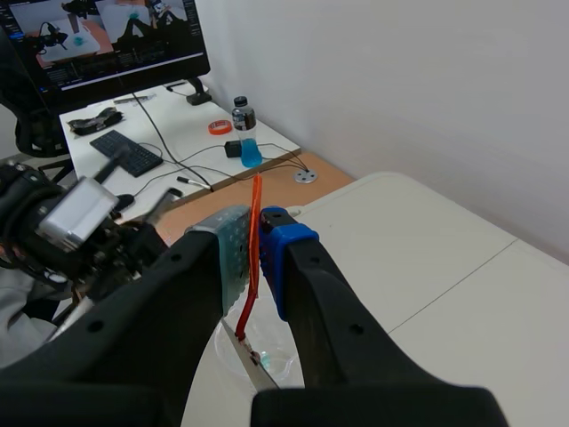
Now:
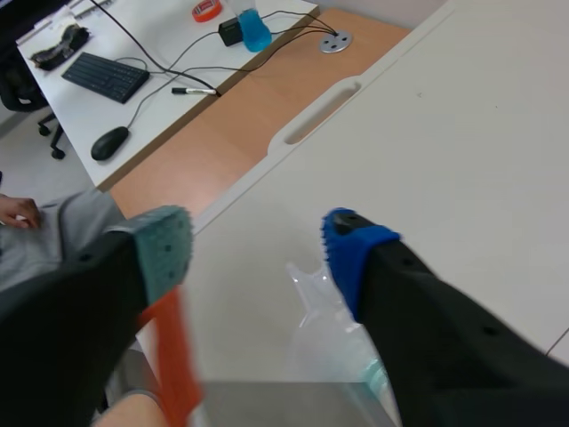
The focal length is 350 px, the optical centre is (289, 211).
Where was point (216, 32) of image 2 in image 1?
[223, 146]
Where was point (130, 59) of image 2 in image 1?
[150, 145]
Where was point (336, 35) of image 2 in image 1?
[307, 171]
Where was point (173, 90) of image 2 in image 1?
[178, 178]
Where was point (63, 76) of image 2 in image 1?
[91, 142]
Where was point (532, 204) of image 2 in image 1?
[365, 293]
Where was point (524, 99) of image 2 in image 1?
[380, 241]
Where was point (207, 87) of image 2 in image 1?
[205, 183]
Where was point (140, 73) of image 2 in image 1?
[155, 158]
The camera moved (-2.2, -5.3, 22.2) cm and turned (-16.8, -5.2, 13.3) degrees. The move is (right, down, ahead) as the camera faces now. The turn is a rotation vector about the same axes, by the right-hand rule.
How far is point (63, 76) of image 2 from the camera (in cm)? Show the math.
Same point in image 1: (91, 142)
Lens distortion: small
With the camera's turn undone = (91, 142) rotated by (16.8, 5.2, -13.3) degrees = (94, 81)
Shift in x = 94 - 63 = 31 px
Pixels from centre = 94 - 289 = -195 px
Depth = (focal length * move right - pixels from centre * move ahead) / shift = (350 * (-2.2) - (-195) * 22.2) / 31 = (-770 - (-4329)) / 31 = 3559 / 31 = 114.8 cm
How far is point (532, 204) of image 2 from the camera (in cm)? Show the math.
Same point in image 1: (365, 293)
Lens distortion: small
With the camera's turn undone = (365, 293) rotated by (16.8, 5.2, -13.3) degrees = (402, 167)
Shift in x = 402 - 532 = -130 px
Pixels from centre = 402 - 289 = 113 px
Depth = (focal length * move right - pixels from centre * move ahead) / shift = (350 * (-2.2) - 113 * 22.2) / (-130) = (-770 - 2508.6) / (-130) = -3278.6 / (-130) = 25.2 cm
